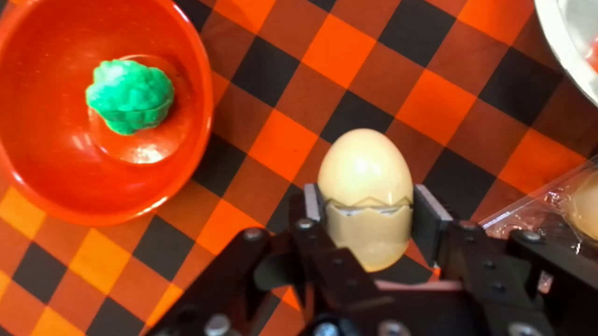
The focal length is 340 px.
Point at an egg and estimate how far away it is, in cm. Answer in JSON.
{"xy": [364, 168], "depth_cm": 14.8}
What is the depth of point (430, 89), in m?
0.251
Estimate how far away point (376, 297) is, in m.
0.084
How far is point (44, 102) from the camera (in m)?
0.263
